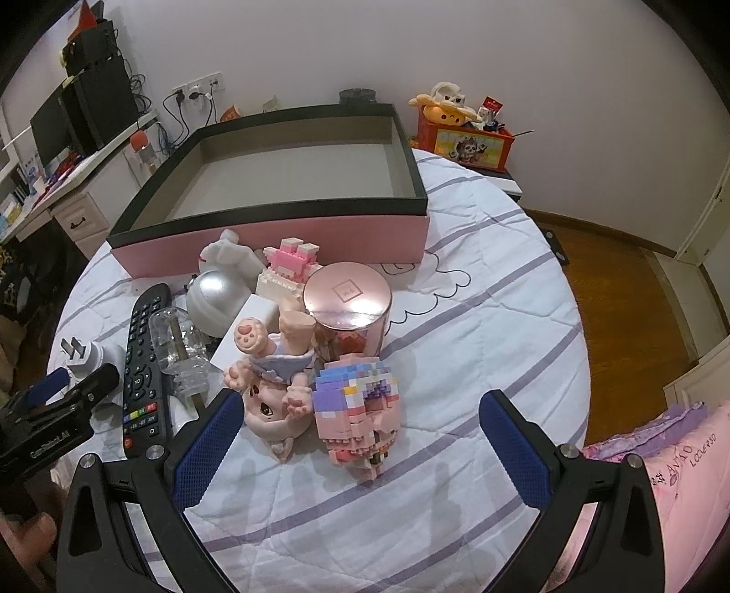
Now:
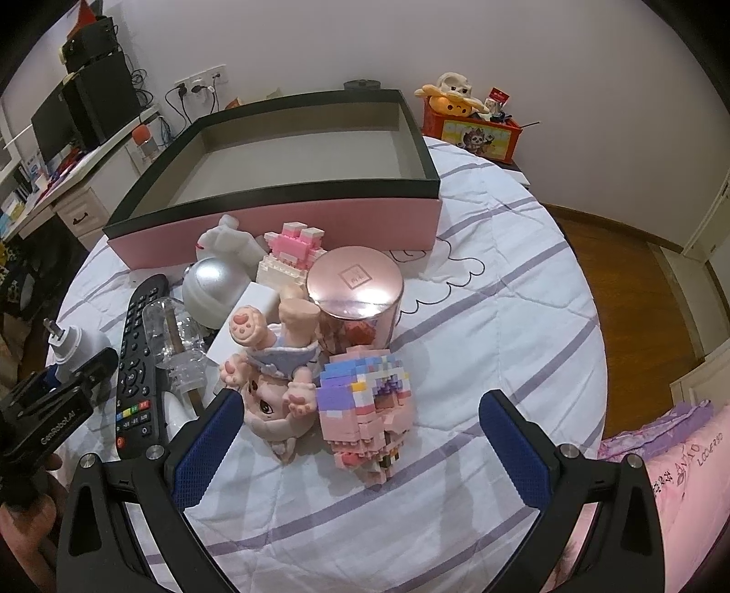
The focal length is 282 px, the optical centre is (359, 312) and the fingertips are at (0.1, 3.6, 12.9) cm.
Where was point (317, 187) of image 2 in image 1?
[312, 204]
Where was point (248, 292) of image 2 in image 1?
[249, 303]
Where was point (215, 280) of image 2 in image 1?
[218, 292]
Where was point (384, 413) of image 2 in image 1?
[374, 415]
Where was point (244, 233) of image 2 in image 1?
[244, 247]
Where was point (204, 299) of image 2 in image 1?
[207, 309]
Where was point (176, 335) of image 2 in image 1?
[180, 342]
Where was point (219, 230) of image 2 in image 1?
[220, 244]
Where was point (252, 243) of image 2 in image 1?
[251, 257]
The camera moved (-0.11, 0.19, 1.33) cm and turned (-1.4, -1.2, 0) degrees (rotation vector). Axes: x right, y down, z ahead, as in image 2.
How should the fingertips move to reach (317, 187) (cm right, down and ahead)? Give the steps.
Match in image 1: (312, 204)
Lens distortion: too large to triangulate
Estimated depth: about 15.5 cm
Right of the camera: about -2.5 cm
Down from the camera: about -7.5 cm
Offset = (right, down, depth) - fingertips = (-2.5, -7.5, 15.5) - (0.1, 3.6, 12.9) = (-2.6, -11.1, 2.6) cm
Would closing now pinch that exact spot? no
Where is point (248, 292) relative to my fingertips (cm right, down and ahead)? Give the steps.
Match in image 1: (249, 303)
Lens distortion: small
Corrected for the turn = (249, 303) rotated by (1.4, 1.2, 0) degrees = (256, 296)
Disparity in x = 256 - 248 = 8 px, too small to triangulate
Estimated depth: about 14.7 cm
Right of the camera: about -6.1 cm
Down from the camera: about -1.1 cm
Offset = (right, down, depth) - fingertips = (-6.1, -1.1, 14.7) - (0.1, 3.6, 12.9) = (-6.2, -4.7, 1.8) cm
Would closing now pinch that exact spot? no
